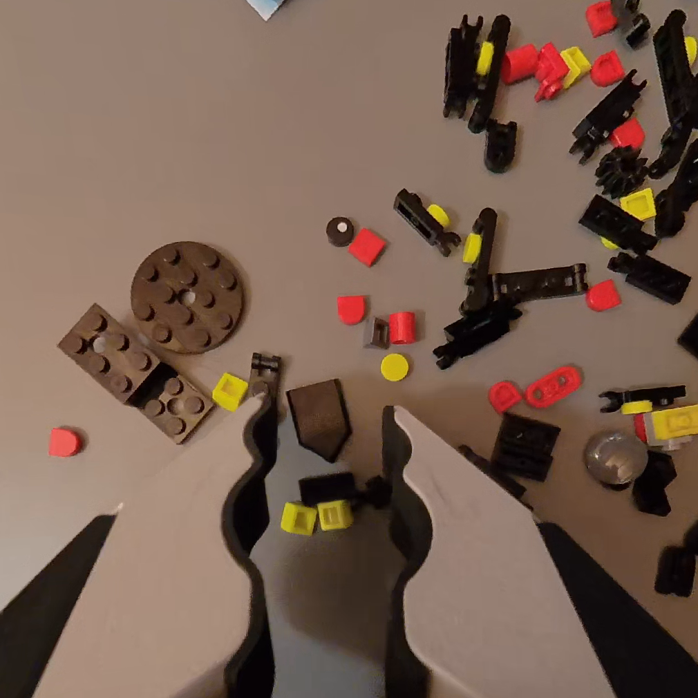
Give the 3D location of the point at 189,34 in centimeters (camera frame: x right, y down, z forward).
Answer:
(-4.7, -8.8, 18.6)

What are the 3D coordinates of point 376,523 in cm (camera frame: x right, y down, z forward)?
(0.8, 5.3, 15.7)

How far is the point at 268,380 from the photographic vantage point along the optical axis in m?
0.163

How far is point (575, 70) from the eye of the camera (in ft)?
0.592

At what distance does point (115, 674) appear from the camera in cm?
6.1

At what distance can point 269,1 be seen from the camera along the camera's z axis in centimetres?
18.7

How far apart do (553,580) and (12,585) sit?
15.3cm

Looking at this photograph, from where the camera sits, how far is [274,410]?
13.5 cm

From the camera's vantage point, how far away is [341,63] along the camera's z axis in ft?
0.607

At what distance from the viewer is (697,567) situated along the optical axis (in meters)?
0.156

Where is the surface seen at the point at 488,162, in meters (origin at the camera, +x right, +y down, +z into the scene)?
(0.040, -0.050, 0.176)

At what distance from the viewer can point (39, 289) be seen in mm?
169

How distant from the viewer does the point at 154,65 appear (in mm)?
184
